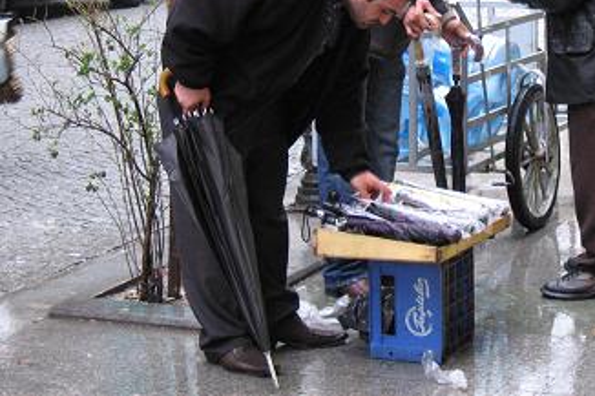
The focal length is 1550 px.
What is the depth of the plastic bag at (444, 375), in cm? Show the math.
Endpoints: (421, 360), (467, 387)
Physical size ≈ 17.7 cm
Size in pixels = √((467 − 421)² + (387 − 360)²) = 53 px
Distance from the camera = focal length × physical size / size in pixels = 1550 × 17.7 / 53 = 517.6 cm
